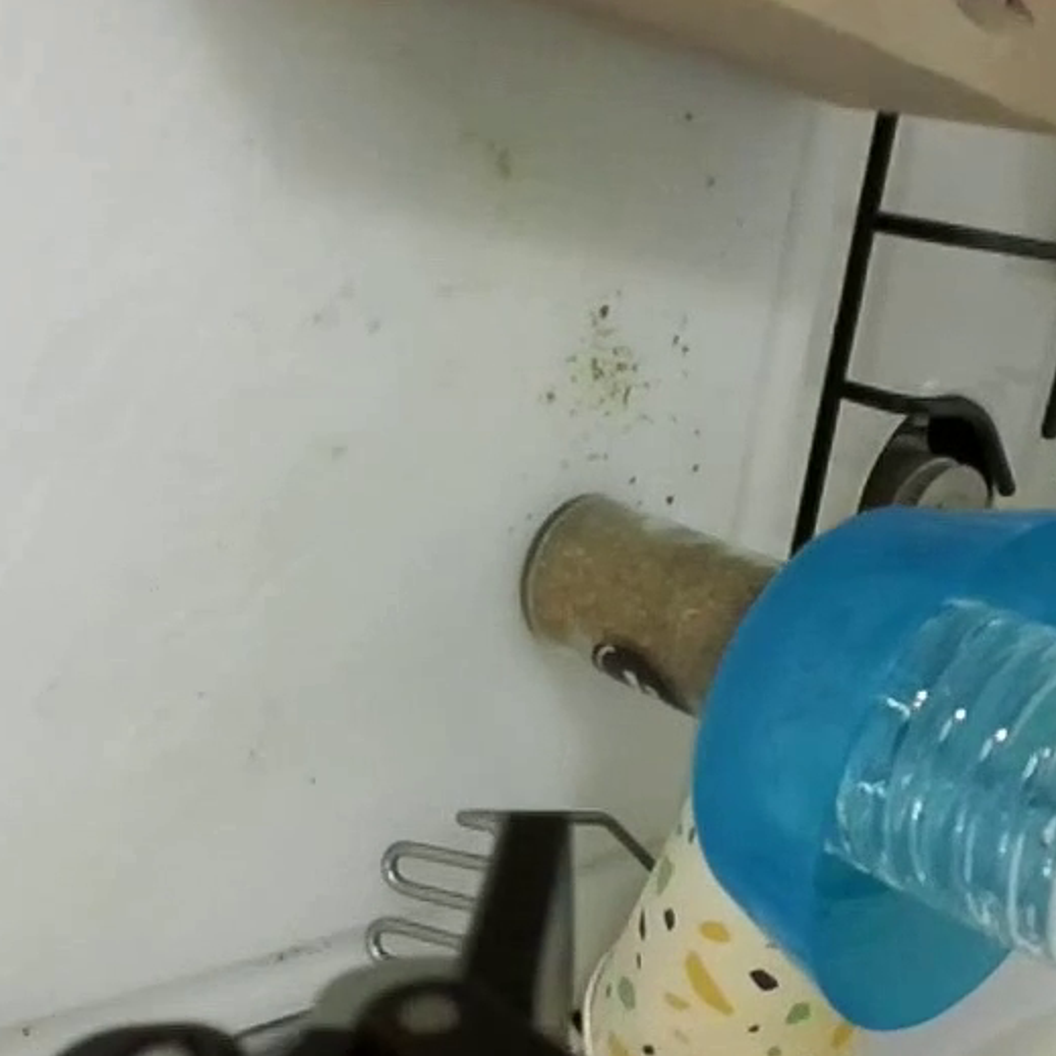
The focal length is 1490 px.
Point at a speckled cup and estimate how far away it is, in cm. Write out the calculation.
Location: (705, 1016)
Edges: (623, 927), (855, 1054)
Size in the image = √((855 − 623)² + (1054 − 927)²) = 264 px
Real size ≈ 7.2 cm
Distance from the camera = focal length × real size ÷ size in the image = 1490 × 7.2 ÷ 264 = 40.6 cm
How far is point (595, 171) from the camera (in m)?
0.35
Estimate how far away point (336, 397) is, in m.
0.32
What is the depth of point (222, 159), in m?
0.29
